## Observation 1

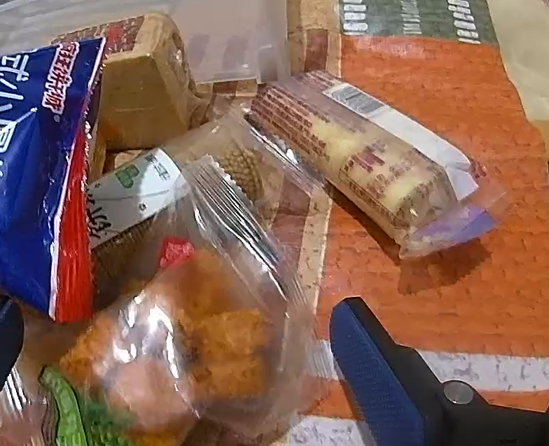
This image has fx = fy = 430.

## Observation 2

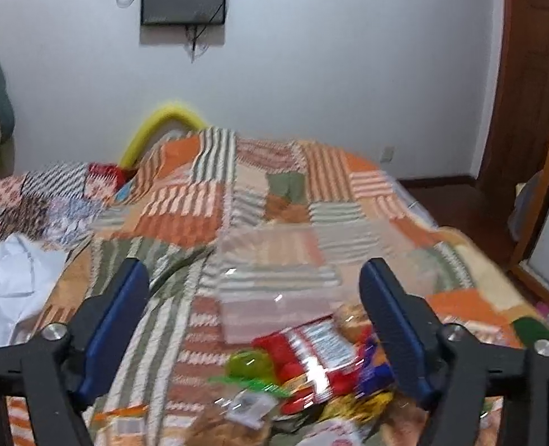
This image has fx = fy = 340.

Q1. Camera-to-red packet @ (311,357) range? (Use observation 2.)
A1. The red packet @ (311,357) sits about 30.1 centimeters away.

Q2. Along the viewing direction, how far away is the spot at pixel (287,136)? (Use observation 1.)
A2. Around 18.1 centimeters.

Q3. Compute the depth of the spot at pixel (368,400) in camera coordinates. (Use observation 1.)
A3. Roughly 9.1 centimeters.

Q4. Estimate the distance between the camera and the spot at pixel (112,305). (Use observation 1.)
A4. Roughly 10.8 centimeters from the viewpoint.

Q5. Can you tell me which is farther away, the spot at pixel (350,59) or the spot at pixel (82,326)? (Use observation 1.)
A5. The spot at pixel (350,59), I'd say.

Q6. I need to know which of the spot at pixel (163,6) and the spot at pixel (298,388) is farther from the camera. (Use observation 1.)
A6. Probably the spot at pixel (163,6).

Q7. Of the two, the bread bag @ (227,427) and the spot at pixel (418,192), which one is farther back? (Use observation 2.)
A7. The more distant is the spot at pixel (418,192).

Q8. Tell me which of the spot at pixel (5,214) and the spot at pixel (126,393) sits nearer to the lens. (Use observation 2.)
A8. The closer one is the spot at pixel (126,393).

